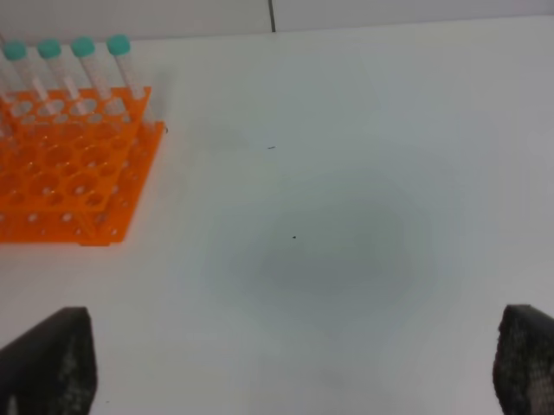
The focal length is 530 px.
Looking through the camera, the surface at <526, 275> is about forty-four centimetres away.
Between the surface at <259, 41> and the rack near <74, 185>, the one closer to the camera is the rack near <74, 185>.
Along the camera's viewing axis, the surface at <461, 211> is forty-eight centimetres out.
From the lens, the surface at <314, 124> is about fifty-eight centimetres away.
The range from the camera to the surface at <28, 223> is forty-nine centimetres.
